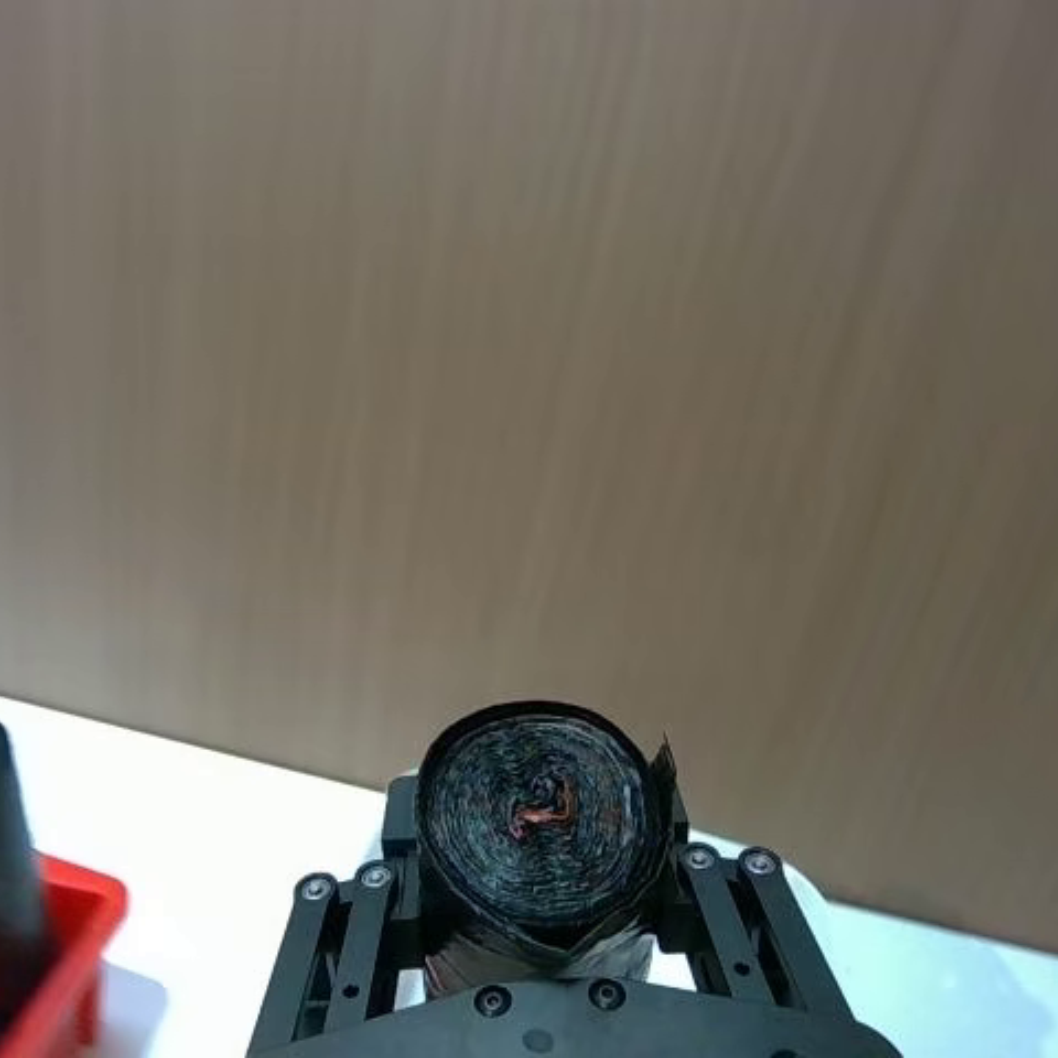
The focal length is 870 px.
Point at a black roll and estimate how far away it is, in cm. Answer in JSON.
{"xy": [543, 805], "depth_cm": 13.5}
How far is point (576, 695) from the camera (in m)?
0.506
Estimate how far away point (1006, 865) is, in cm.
50.9
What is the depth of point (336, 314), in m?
0.441
